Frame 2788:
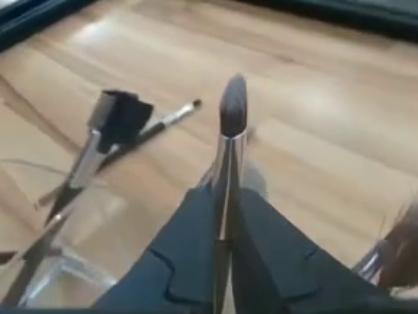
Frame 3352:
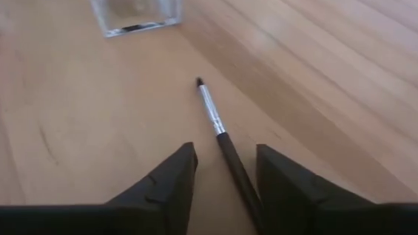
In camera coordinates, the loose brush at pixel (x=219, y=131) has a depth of 12 centimeters.
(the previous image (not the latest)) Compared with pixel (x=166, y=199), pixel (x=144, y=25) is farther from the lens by 19 centimeters.
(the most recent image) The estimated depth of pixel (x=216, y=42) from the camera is 15 centimeters.
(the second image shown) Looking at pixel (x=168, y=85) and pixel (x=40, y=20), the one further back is pixel (x=40, y=20).
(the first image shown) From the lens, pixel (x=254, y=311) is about 8 centimeters away.
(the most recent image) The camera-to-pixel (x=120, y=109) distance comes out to 13 centimeters.
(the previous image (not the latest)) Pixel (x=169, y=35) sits 47 centimeters from the camera.
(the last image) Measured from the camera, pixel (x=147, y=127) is 12 centimeters away.
